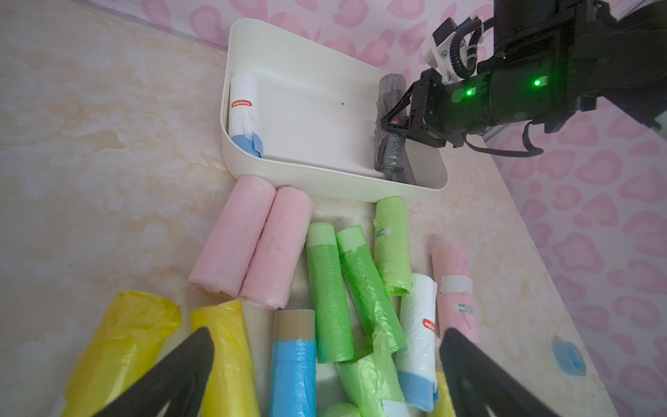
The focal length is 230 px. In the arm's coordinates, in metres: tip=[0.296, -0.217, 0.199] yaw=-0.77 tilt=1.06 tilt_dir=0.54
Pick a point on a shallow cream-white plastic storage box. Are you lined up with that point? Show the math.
Shallow cream-white plastic storage box: pixel (324, 178)
Where the gripper would land, going straight down: (251, 349)
Error right in the image ≈ 0.055 m
Error up in the image ≈ 0.182 m
Image right, in the arm's axes = (cos(yaw), sin(yaw)) = (cos(-0.77), sin(-0.77)) = (0.718, -0.696)
Image up, in the arm's axes = (-sin(yaw), cos(yaw)) = (0.696, 0.718)
Move = error right * image right + error up * image up = 0.055 * (0.718, -0.696) + 0.182 * (0.696, 0.718) = (0.166, 0.092) m
Target = tip + move = (0.296, -0.217) + (0.166, 0.092) = (0.462, -0.125) m
Length of the move = sqrt(0.166^2 + 0.092^2) = 0.190 m
Lined up (within 0.02 m)? 0.190 >= 0.02, so no
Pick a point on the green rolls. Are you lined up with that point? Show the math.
Green rolls: pixel (368, 288)
Where the gripper would land, going straight down: (251, 349)
Error right in the image ≈ 0.124 m
Error up in the image ≈ 0.060 m
Image right, in the arm's axes = (cos(yaw), sin(yaw)) = (cos(-0.77), sin(-0.77)) = (0.718, -0.696)
Image up, in the arm's axes = (-sin(yaw), cos(yaw)) = (0.696, 0.718)
Move = error right * image right + error up * image up = 0.124 * (0.718, -0.696) + 0.060 * (0.696, 0.718) = (0.131, -0.043) m
Target = tip + move = (0.296, -0.217) + (0.131, -0.043) = (0.427, -0.260) m
Length of the move = sqrt(0.131^2 + (-0.043)^2) = 0.138 m
Lined up (within 0.02 m)? 0.138 >= 0.02, so no
